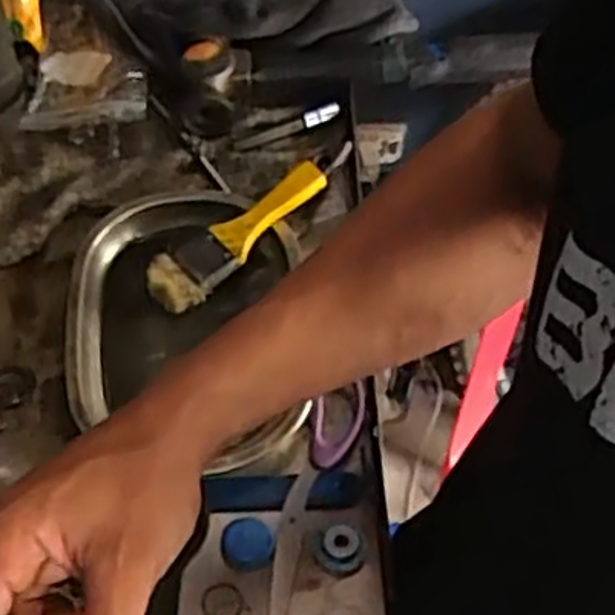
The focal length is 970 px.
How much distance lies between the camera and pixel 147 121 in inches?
29.00

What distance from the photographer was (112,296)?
68.4 cm

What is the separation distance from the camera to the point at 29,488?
36.4 centimetres

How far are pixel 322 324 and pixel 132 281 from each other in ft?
0.954

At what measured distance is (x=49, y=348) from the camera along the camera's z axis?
25.43 inches

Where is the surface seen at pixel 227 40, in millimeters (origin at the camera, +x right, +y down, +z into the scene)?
(-62, -201, 751)

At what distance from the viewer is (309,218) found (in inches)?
27.71

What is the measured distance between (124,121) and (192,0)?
0.122 m

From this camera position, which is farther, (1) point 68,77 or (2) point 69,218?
(1) point 68,77

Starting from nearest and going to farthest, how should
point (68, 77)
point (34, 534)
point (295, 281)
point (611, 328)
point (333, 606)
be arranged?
point (611, 328), point (34, 534), point (295, 281), point (333, 606), point (68, 77)

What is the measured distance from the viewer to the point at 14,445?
1.949 feet

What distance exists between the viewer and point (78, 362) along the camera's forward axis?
1.967ft

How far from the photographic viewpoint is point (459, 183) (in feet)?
1.482

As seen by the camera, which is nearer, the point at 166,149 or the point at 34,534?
the point at 34,534

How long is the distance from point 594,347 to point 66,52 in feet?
2.060

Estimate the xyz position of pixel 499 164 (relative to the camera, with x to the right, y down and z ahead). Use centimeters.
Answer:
(8.5, -6.3, 45.3)

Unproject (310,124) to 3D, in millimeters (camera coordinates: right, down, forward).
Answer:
(1, -138, 756)

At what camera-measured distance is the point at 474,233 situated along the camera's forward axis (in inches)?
17.74

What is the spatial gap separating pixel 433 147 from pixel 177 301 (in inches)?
9.54

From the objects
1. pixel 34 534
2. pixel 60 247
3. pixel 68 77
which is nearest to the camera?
pixel 34 534

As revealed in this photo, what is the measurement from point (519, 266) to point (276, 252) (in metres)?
0.248

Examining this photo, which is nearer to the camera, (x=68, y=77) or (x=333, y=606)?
(x=333, y=606)

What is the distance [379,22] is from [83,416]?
38.7 cm
